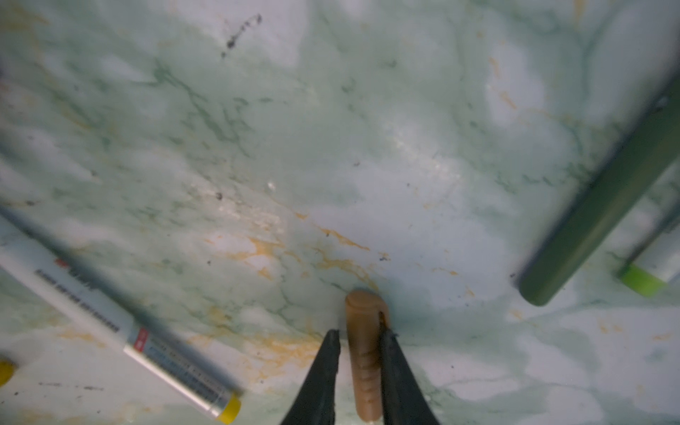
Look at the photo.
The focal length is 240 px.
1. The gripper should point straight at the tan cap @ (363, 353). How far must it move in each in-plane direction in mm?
right: 3 mm, down: 1 mm
